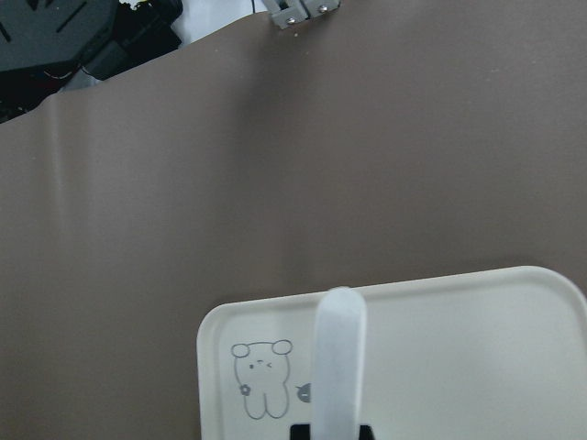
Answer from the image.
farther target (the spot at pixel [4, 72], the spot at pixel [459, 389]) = The spot at pixel [4, 72].
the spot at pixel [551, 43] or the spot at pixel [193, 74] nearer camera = The spot at pixel [551, 43].
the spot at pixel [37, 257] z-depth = 49.8 centimetres.
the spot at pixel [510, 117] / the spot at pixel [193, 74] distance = 31.2 centimetres.
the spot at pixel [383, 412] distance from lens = 33.2 centimetres.
